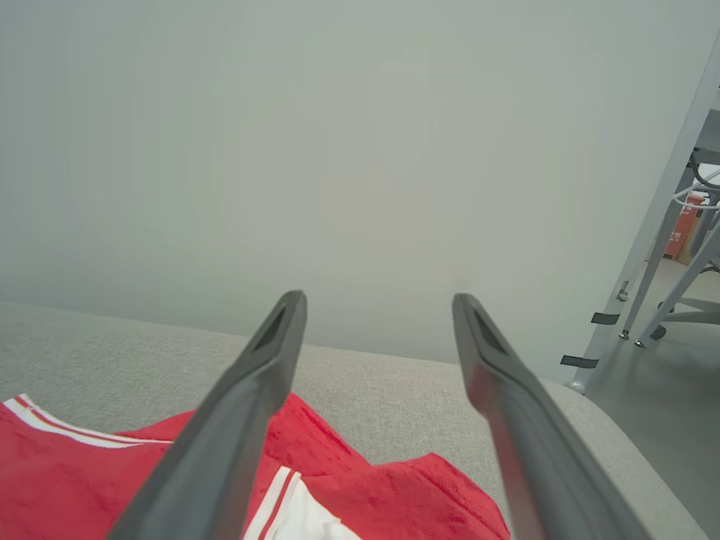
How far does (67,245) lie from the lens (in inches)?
26.15

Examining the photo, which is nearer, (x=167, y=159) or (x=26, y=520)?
(x=26, y=520)

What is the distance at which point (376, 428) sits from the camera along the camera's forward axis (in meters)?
0.34

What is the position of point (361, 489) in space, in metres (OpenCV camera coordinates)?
(0.001, 0.150, 0.250)

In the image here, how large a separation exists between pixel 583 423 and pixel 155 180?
694 millimetres

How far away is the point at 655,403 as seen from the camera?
3.435 ft

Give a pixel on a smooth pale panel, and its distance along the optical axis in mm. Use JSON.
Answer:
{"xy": [262, 150], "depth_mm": 567}

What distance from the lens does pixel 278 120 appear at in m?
0.55

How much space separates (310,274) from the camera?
0.64 metres

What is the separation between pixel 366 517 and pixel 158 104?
606mm

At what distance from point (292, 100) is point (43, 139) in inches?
16.88

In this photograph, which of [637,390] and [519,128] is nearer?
[519,128]

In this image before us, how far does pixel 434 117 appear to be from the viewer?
0.53 metres

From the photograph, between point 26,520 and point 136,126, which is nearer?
point 26,520

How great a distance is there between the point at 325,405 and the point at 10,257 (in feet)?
2.41

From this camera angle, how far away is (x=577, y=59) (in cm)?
48.6

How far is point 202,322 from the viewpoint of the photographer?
0.69m

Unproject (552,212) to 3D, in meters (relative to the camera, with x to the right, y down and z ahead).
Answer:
(0.301, -0.089, 0.568)
